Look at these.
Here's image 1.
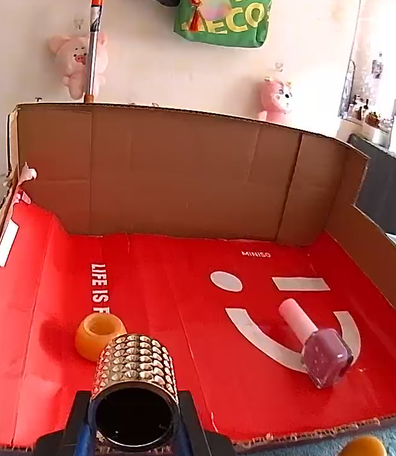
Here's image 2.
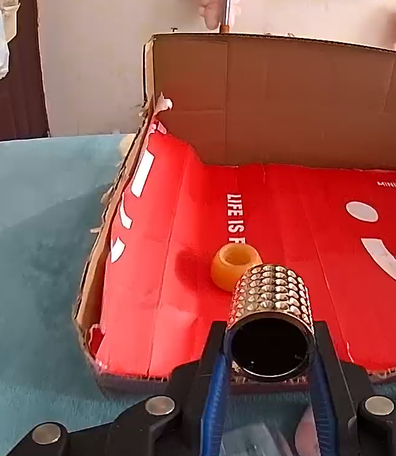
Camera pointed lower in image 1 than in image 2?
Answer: No
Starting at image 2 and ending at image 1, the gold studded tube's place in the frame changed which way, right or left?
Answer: Left
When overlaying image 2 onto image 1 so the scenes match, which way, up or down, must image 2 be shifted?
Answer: Down
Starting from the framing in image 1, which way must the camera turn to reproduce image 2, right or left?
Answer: Left
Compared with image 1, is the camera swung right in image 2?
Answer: No
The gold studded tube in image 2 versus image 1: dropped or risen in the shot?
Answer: Risen
